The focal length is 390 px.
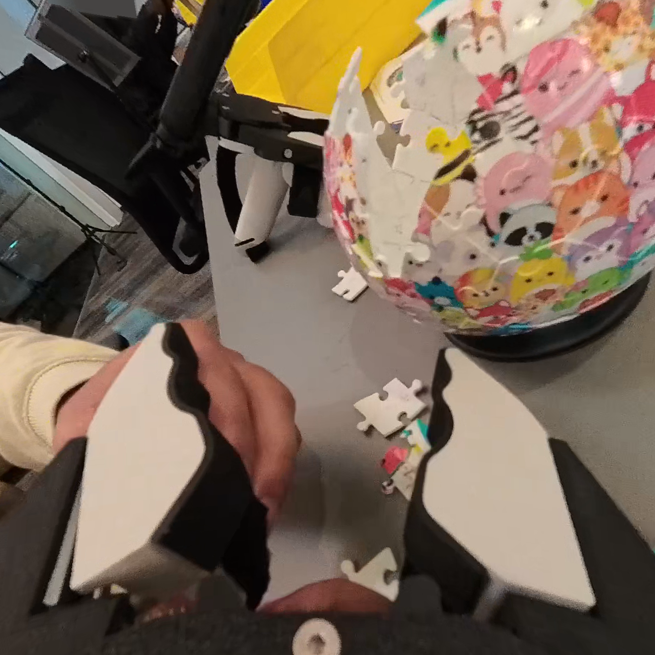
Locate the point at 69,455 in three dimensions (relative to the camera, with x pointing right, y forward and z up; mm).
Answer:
(-54, 77, -27)

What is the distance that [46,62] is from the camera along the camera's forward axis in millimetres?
4111

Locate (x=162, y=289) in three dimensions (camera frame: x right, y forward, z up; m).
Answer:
(-1.090, 2.578, 0.223)

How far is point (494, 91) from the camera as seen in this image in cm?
9.9

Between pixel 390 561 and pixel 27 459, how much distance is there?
259 millimetres

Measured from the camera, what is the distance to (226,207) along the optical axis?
0.395 meters

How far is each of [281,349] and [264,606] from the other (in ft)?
0.546

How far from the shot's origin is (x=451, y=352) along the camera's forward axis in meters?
0.119

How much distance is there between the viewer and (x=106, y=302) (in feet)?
10.393

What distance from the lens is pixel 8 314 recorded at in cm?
346.1

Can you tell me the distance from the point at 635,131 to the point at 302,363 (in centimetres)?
19.6

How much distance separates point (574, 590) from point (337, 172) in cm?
13.0

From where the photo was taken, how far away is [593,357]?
0.159m

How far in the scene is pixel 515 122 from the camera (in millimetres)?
98

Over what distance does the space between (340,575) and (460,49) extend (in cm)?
18.3

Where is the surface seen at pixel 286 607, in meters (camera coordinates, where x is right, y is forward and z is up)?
(-0.015, 0.130, -0.104)

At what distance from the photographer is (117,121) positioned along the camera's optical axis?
1.456 m
